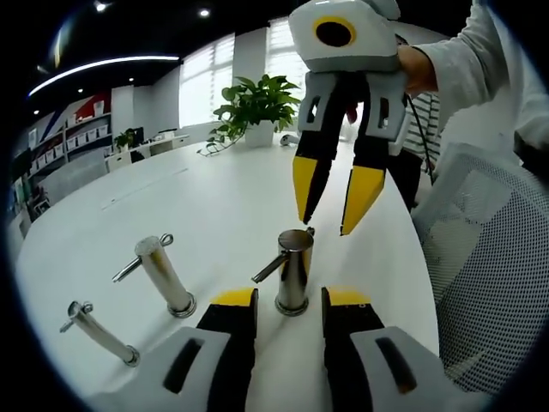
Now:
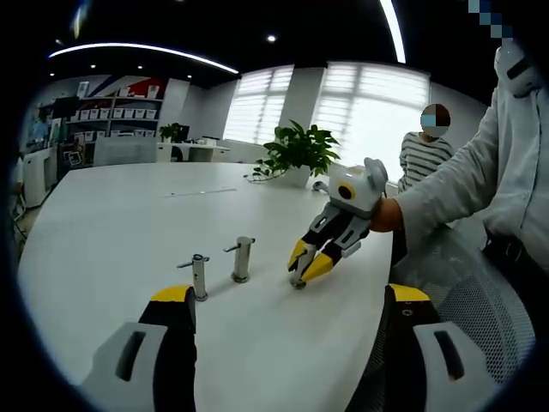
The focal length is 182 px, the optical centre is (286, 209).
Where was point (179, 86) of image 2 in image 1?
[123, 92]
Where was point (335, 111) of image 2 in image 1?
[288, 65]
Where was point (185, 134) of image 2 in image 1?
[141, 136]
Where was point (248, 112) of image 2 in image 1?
[198, 93]
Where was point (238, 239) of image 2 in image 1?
[135, 249]
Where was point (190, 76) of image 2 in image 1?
[131, 79]
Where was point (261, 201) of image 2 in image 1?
[217, 172]
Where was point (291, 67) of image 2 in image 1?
[232, 36]
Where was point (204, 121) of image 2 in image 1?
[157, 117]
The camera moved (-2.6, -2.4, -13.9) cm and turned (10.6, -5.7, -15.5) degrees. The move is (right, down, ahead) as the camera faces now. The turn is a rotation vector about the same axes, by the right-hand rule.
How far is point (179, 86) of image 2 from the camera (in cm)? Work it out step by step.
In image 1: (123, 92)
Lens distortion: too large to triangulate
Depth by eye ≈ 359.5 cm
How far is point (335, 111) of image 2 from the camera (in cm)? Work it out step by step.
In image 1: (288, 65)
Lens distortion: too large to triangulate
Depth by eye ≈ 241.4 cm
